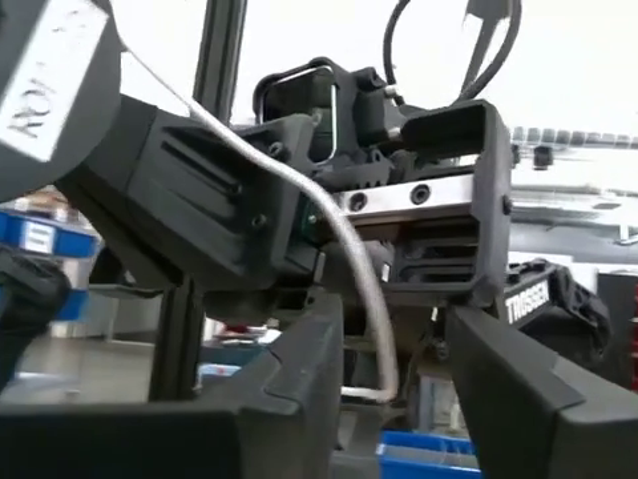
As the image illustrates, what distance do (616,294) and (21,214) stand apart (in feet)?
17.073

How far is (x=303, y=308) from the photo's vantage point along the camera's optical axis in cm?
15.0

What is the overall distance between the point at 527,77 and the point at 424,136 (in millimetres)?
4010

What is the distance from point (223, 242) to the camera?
12.6 centimetres

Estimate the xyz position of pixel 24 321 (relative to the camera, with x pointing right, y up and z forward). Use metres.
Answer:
(-0.312, -0.087, 0.482)

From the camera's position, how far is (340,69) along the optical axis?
0.180 m

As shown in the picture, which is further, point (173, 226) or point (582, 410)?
point (173, 226)

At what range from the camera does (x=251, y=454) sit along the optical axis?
0.039 m

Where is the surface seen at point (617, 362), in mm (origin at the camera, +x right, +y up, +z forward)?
(2635, -1089, 3551)

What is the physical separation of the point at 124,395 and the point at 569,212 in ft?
16.614

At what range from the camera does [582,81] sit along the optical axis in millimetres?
3394

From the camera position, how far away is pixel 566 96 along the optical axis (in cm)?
354.1

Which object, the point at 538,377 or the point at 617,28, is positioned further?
the point at 617,28

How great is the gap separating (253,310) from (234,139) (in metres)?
0.059

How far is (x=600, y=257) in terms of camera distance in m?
4.501

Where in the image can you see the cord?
(358, 253)

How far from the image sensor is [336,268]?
149 millimetres

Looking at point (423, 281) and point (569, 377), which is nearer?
point (569, 377)
